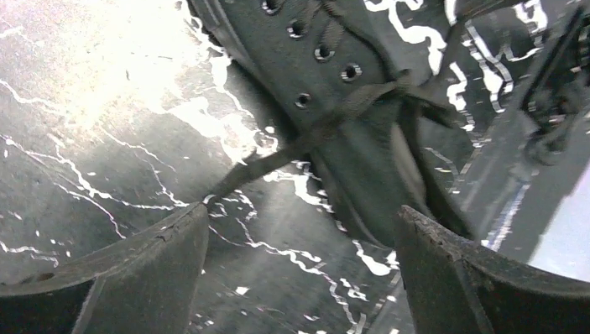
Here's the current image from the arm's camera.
Question: Is point 388,253 at less than 4 inches from the camera?
(A) No (B) Yes
Answer: (A)

Question: Which would the camera see as farther away: point 129,124 or point 368,289?
(A) point 368,289 (B) point 129,124
Answer: (A)

Question: How much is the distance from point 368,289 to point 493,279?
(A) 16.8 inches (B) 7.7 inches (C) 3.5 inches
Answer: (B)

Question: Give the depth of point 473,209 relative to the camera.
(A) 6.4 inches (B) 11.6 inches
Answer: (B)

